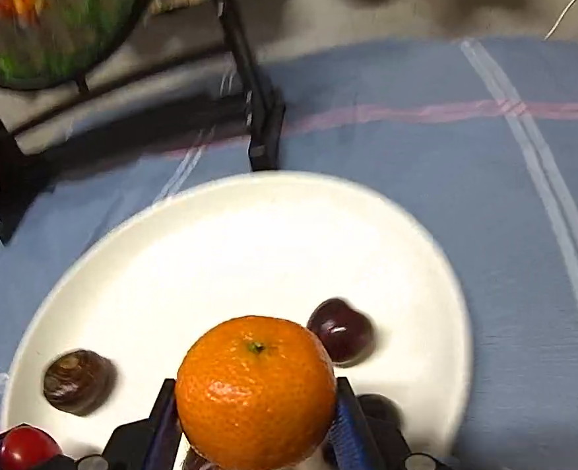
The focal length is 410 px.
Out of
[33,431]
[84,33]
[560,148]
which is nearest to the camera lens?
[33,431]

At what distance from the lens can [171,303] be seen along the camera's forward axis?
24.7 centimetres

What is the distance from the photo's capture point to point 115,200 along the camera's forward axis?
371 mm

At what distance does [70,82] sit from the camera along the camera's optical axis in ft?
1.17

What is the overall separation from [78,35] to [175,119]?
0.443ft

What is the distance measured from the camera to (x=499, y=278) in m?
0.19

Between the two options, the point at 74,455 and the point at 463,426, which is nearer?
the point at 463,426

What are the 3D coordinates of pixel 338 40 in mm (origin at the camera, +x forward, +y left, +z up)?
(912, -125, 479)

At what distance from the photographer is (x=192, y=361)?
0.10m

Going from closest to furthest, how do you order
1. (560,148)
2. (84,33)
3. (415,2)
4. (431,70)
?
1. (560,148)
2. (84,33)
3. (431,70)
4. (415,2)

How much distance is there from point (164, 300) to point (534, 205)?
0.24 meters

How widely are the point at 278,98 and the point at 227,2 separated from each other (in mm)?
127

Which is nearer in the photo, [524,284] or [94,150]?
[524,284]

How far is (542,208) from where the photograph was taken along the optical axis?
21.5 cm

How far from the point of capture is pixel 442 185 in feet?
0.84

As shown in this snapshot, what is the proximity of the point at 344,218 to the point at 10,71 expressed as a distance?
387mm

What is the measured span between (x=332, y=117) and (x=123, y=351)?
265 millimetres

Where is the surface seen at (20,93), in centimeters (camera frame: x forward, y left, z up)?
(35.9, 29.0, 16.8)

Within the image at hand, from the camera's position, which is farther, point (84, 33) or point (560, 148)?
point (84, 33)

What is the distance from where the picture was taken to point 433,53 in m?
0.41

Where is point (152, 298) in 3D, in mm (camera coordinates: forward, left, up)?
(254, 90, -41)

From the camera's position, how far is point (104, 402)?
202 mm

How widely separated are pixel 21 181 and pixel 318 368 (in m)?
0.50
